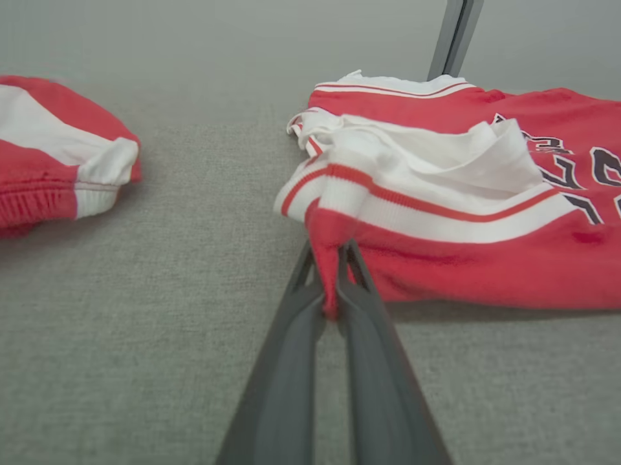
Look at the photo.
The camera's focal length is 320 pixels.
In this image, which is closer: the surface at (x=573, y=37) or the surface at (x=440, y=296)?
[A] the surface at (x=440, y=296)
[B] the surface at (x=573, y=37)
[A]
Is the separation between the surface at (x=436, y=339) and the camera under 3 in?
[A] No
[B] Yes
[A]
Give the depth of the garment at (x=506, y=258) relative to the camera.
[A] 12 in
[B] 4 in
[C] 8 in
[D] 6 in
[D]
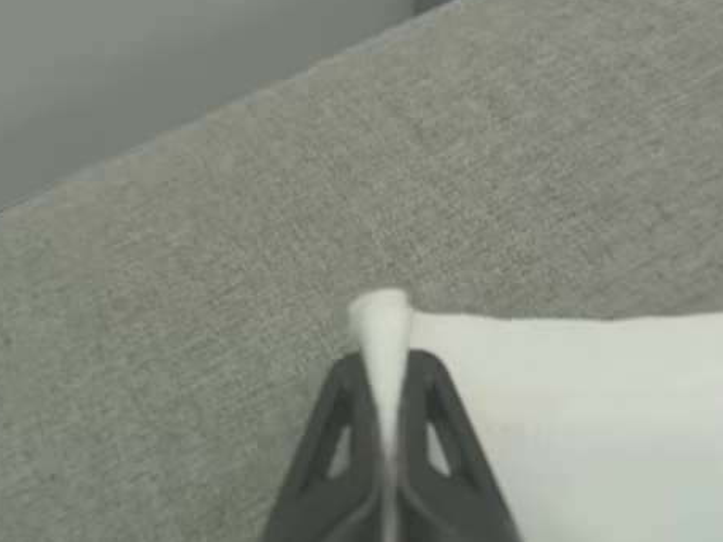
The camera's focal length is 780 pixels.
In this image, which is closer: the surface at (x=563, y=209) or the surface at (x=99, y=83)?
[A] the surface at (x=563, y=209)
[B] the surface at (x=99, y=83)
[A]
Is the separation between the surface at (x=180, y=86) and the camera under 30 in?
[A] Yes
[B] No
[A]
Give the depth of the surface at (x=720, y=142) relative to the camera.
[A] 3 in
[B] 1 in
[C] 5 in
[C]
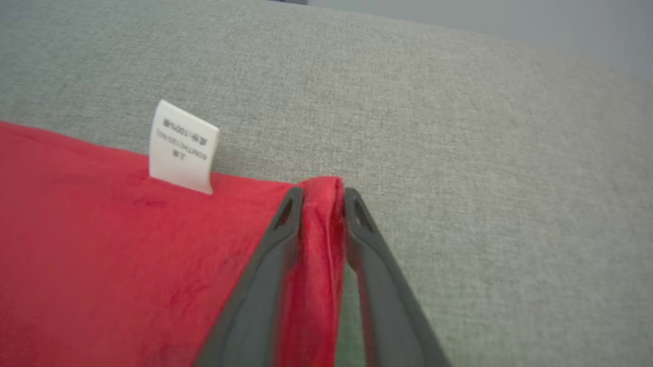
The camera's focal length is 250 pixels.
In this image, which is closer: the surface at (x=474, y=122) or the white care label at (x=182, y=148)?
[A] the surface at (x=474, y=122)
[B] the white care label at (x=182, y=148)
[B]
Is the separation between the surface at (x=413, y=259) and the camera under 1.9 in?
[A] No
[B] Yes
[A]
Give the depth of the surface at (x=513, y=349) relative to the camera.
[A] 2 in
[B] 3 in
[B]
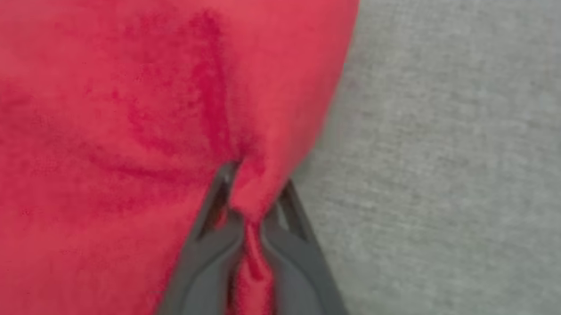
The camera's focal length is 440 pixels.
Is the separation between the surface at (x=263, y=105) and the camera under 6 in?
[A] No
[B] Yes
[B]
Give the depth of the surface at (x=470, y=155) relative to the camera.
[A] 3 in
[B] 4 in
[B]
